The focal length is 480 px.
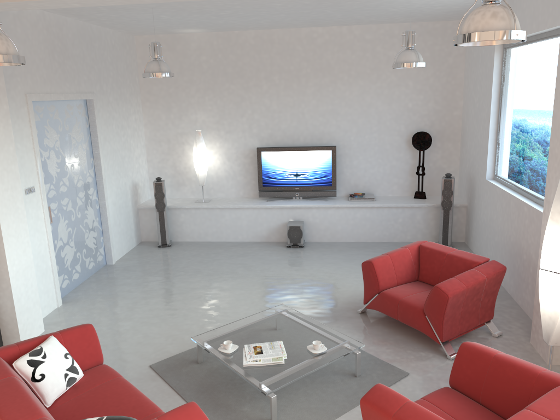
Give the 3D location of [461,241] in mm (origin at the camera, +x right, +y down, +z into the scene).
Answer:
(2971, 524, 7947)

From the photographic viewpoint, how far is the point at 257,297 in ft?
19.9

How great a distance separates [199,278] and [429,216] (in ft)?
12.6

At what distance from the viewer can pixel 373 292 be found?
5.24 metres

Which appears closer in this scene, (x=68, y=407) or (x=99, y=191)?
(x=68, y=407)

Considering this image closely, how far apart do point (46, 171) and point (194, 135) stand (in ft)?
10.3

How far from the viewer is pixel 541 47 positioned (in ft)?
17.2

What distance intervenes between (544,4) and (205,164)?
5.43m

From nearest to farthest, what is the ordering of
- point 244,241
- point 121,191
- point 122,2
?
1. point 122,2
2. point 121,191
3. point 244,241

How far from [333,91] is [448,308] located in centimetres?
476

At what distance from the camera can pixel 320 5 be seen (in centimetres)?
595

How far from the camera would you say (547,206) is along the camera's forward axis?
437 centimetres

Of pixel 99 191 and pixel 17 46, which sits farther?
pixel 99 191

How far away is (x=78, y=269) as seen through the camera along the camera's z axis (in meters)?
6.62

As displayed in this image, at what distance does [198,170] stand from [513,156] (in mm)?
4904

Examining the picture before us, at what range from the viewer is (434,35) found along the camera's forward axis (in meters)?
7.81

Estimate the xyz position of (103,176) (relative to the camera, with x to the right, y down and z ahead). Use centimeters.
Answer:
(-259, -49, 713)

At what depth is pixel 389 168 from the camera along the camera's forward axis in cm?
839

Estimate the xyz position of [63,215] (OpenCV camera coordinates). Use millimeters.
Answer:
(-2798, 74, 6258)

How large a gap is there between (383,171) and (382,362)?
14.8 ft

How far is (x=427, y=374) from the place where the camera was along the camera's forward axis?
4307mm

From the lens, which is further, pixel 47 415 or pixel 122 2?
pixel 122 2

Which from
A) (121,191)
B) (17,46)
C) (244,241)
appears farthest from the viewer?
(244,241)
